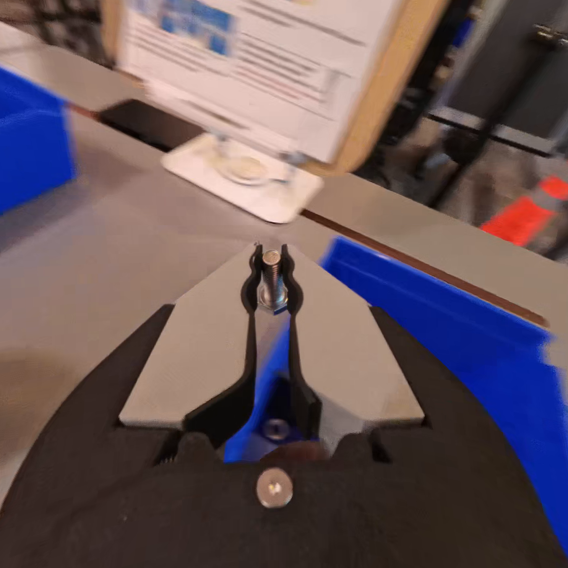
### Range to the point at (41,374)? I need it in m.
roughly 0.260 meters

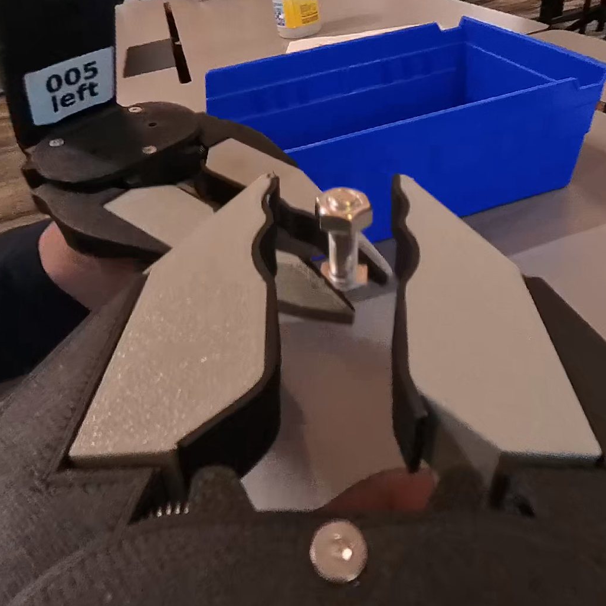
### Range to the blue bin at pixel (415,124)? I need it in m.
roughly 0.291 meters

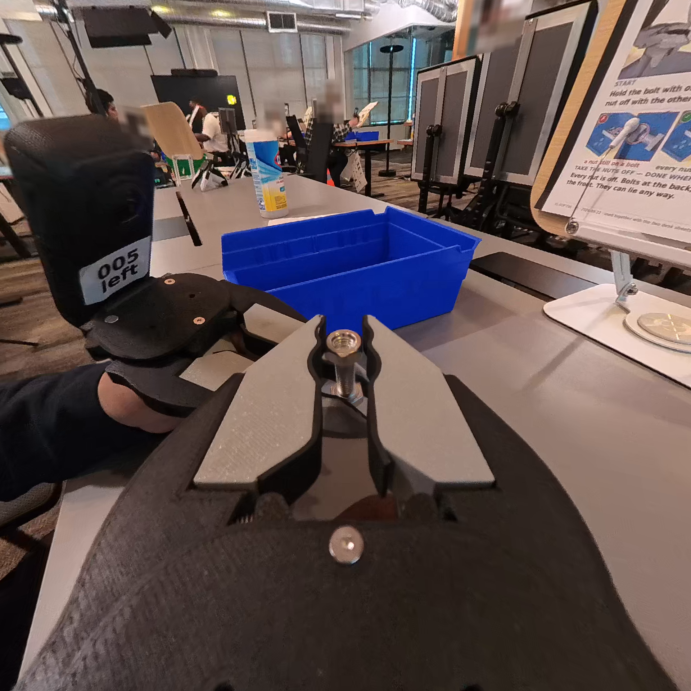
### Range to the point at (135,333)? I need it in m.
roughly 0.148 meters

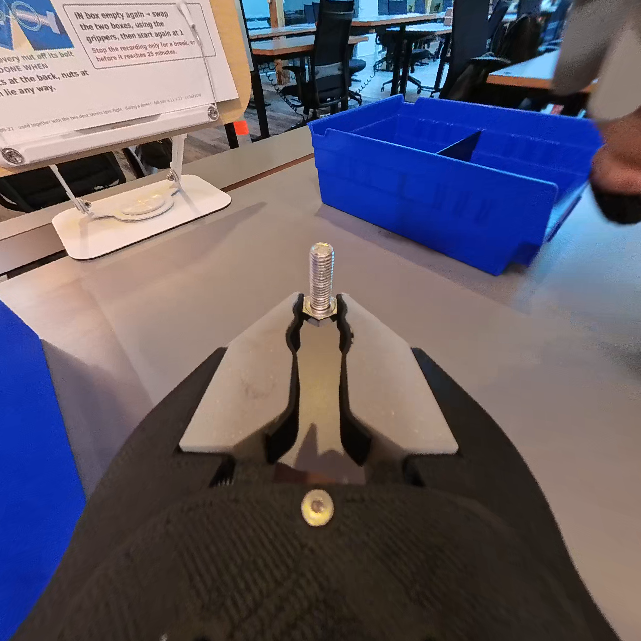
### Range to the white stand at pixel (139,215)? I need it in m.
roughly 0.389 meters

